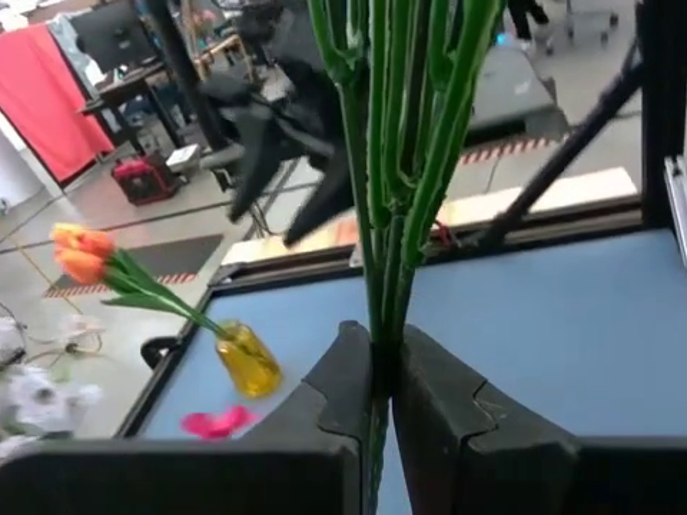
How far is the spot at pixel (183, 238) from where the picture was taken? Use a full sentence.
The spot at pixel (183, 238) appears at a camera distance of 3.289m.
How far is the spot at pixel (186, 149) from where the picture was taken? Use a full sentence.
The spot at pixel (186, 149) appears at a camera distance of 4.255m.
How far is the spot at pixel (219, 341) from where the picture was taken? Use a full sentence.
The spot at pixel (219, 341) appears at a camera distance of 0.601m.
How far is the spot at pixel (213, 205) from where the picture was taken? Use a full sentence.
The spot at pixel (213, 205) appears at a camera distance of 3.562m.
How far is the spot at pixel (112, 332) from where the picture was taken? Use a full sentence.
The spot at pixel (112, 332) appears at a camera distance of 2.607m.
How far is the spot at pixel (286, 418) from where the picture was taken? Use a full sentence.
The spot at pixel (286, 418) appears at a camera distance of 0.063m.
